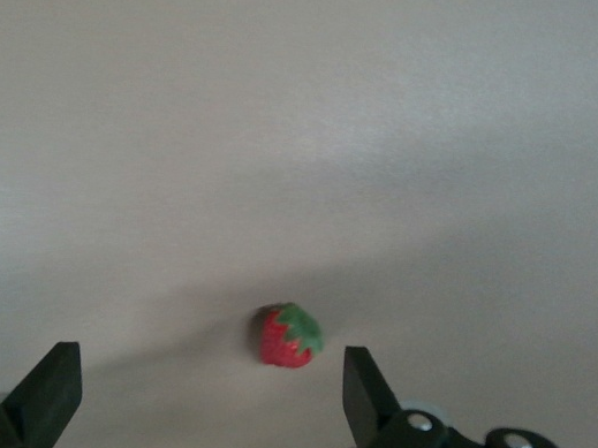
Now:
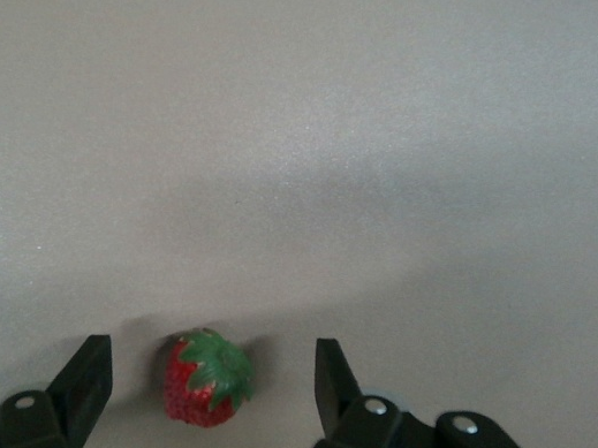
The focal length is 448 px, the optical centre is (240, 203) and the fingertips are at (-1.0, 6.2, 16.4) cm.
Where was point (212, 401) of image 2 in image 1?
[298, 351]
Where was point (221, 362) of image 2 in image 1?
[303, 325]
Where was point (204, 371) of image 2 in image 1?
[293, 331]
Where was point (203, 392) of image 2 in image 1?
[293, 344]
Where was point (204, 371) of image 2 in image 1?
[293, 331]
